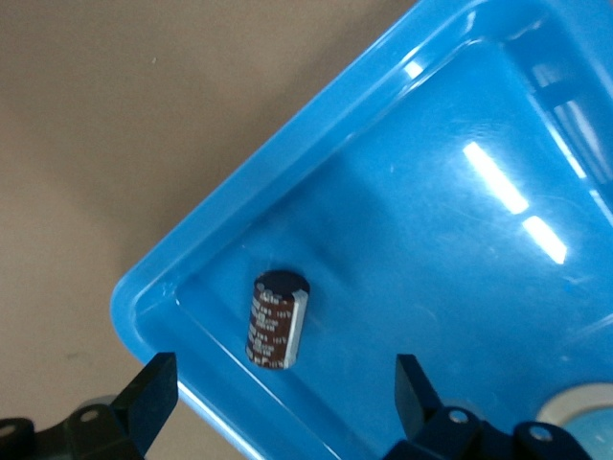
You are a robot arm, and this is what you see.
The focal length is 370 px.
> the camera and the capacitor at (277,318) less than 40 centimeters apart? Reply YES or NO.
YES
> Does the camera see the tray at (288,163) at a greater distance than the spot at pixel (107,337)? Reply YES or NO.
NO
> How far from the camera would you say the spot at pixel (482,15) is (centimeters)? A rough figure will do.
13 centimeters
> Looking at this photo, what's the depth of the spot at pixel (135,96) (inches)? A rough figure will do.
7 inches
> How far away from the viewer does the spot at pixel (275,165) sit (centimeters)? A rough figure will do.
16 centimeters
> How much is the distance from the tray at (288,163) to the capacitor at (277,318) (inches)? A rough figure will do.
3 inches
